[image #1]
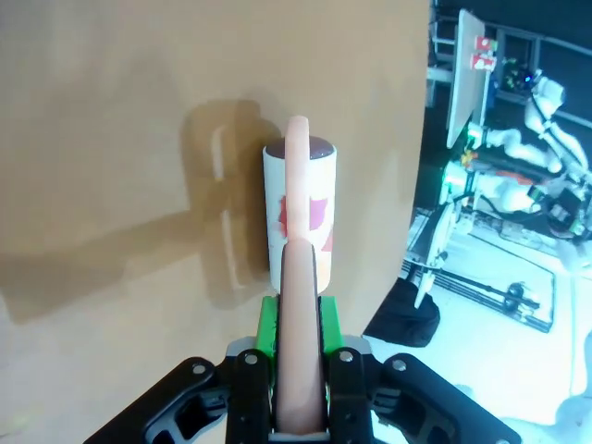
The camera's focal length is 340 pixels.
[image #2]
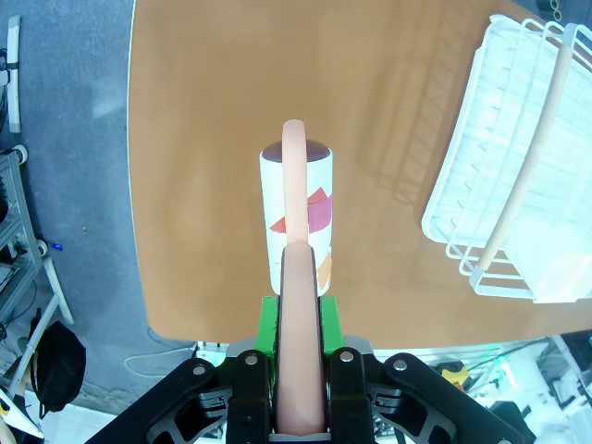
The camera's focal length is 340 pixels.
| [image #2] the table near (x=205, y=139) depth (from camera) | 358 millimeters |
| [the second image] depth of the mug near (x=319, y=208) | 190 millimeters |
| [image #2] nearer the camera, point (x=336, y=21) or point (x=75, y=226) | point (x=336, y=21) |
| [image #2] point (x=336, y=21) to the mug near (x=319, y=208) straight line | 232 millimeters |
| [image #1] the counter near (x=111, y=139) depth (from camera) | 117 millimeters |
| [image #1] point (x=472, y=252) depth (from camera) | 3786 millimeters |
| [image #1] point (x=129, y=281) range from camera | 144 millimeters |
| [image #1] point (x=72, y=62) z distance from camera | 92 millimeters |
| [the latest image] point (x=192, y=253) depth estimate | 437 millimeters |
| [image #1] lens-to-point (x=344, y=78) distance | 261 millimeters |
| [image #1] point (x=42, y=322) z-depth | 107 millimeters |
